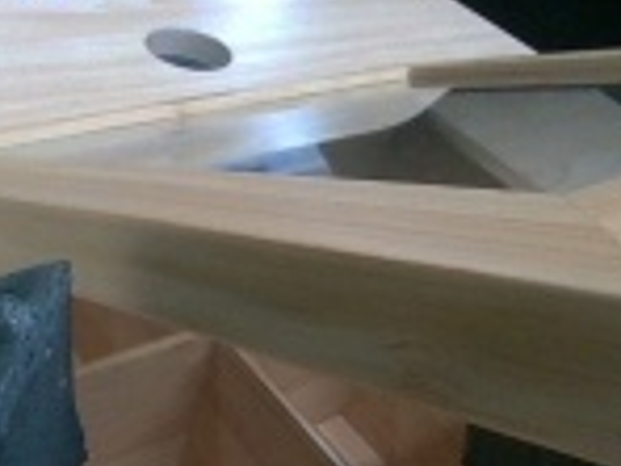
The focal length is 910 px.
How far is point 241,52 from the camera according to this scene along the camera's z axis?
0.530m

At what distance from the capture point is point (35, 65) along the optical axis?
0.460 meters

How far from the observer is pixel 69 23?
1.659 feet

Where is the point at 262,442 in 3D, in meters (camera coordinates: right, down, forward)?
(-0.013, 0.053, 0.228)

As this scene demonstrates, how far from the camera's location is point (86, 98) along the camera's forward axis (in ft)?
1.463

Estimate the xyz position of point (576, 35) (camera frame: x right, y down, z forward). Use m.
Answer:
(0.411, -0.306, 1.528)

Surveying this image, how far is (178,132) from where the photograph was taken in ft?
0.974

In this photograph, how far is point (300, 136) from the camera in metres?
0.318

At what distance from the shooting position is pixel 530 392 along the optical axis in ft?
0.261

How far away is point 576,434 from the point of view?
0.255 feet

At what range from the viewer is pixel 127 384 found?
222 mm
